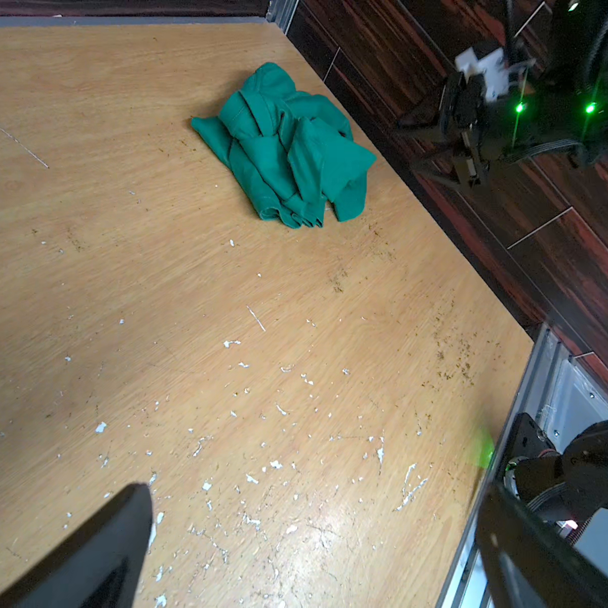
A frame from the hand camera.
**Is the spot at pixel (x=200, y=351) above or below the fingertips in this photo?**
above

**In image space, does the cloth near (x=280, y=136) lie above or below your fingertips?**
above

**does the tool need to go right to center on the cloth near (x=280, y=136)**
no

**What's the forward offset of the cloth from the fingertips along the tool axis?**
about 16 in

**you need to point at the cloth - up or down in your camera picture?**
up

